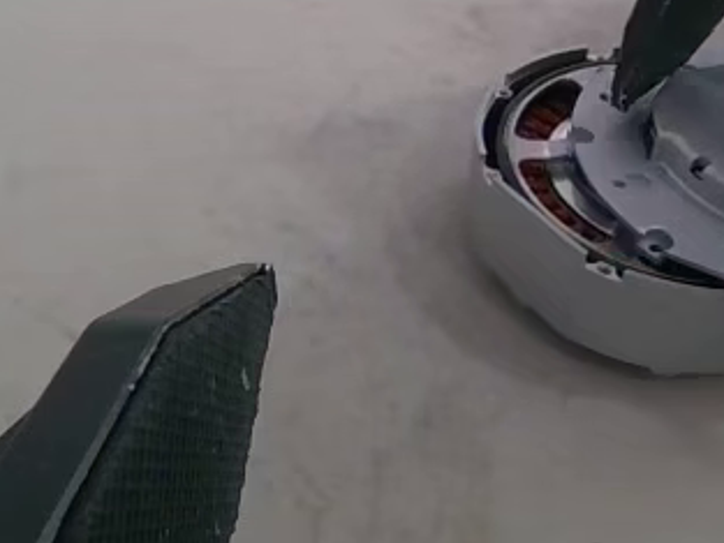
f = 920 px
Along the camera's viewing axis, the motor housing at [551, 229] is 18.5 cm out.
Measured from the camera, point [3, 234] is 21.8 cm away.
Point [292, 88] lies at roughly 26.6 cm from the camera.
